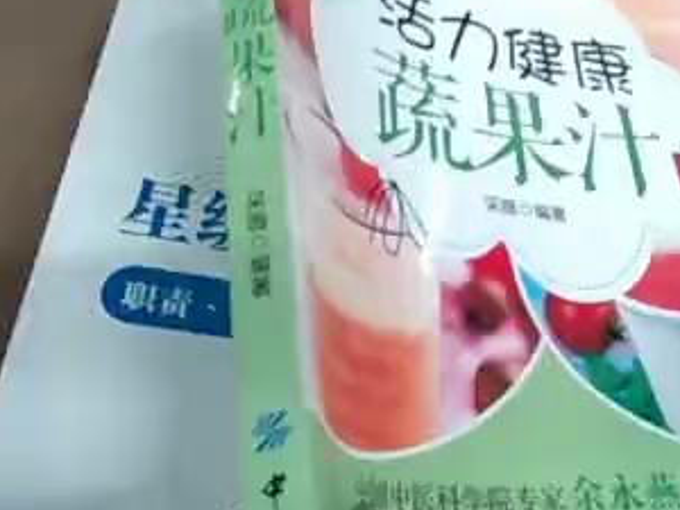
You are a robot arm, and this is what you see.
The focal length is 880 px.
The spot at pixel 576,298 is how far from the camera, in centimetres? Round it. Number only.
Answer: 21
Report the depth value at the spot at pixel 241,182. Measure in centimetres. Round it. Number only.
Answer: 16
Calculate the distance from the spot at pixel 327,264 to the spot at pixel 352,141. Measure in centimetres. Round it. Number only.
Answer: 4
Calculate the distance from the spot at pixel 318,48 to the spot at pixel 241,182. Measure in centimetres. Round it. Number only.
Answer: 5
I'm trying to figure out if the spot at pixel 94,125 or the spot at pixel 207,461 is closer to the camera. Which?
Answer: spot at pixel 207,461
I'm trying to figure out if the spot at pixel 327,264 or the spot at pixel 318,48 is closer to the camera. Which?
Answer: spot at pixel 327,264
What's the as-the-crow-flies distance from the spot at pixel 94,125 to the spot at pixel 207,461, in centimetres? Round it. Number only.
Answer: 10
The spot at pixel 352,141 is less than 9 cm from camera, true?
Answer: No.
